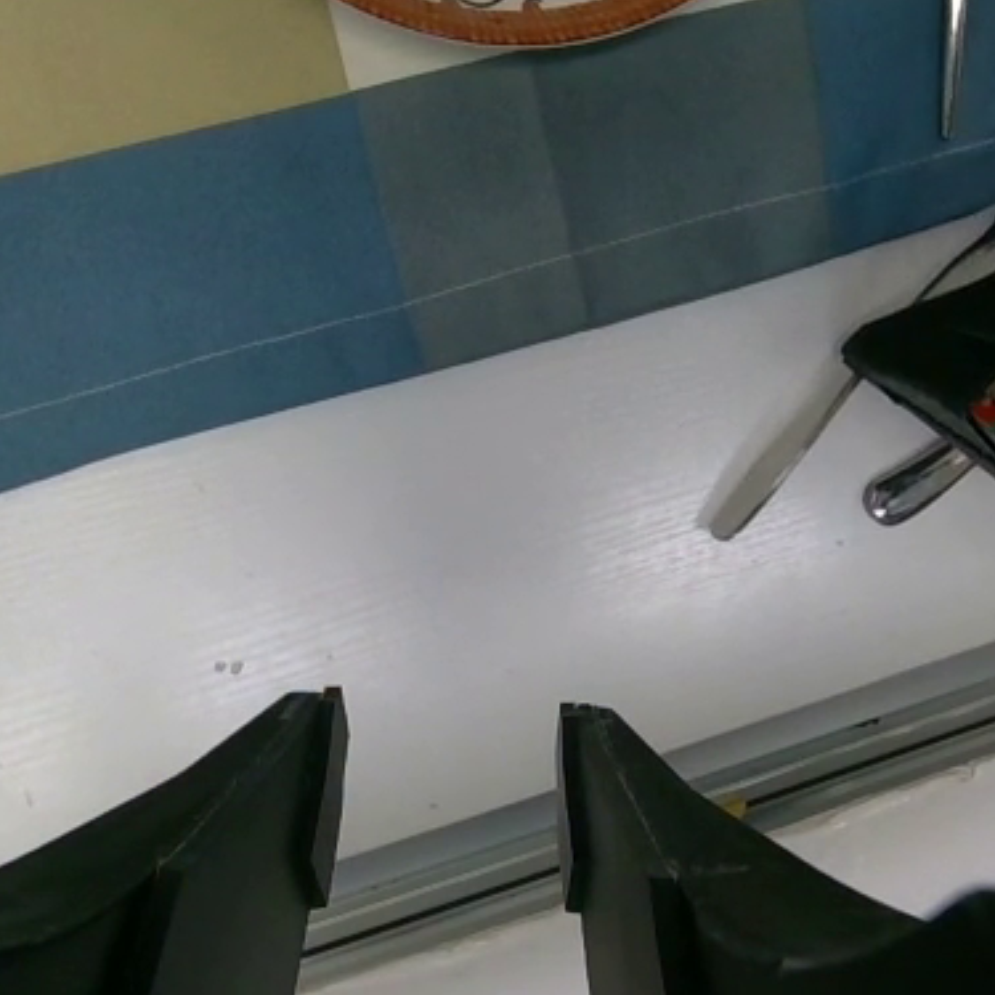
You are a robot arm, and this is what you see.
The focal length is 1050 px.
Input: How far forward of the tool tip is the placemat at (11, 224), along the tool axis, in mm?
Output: About 172 millimetres.
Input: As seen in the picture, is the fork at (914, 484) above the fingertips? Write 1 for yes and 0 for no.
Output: 1.
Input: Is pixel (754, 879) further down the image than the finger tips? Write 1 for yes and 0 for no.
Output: 1.
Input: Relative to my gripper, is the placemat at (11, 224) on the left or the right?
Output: Left.
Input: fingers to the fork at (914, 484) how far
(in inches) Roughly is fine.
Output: About 11 inches.
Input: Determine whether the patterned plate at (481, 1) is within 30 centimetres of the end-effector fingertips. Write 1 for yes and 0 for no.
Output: 1
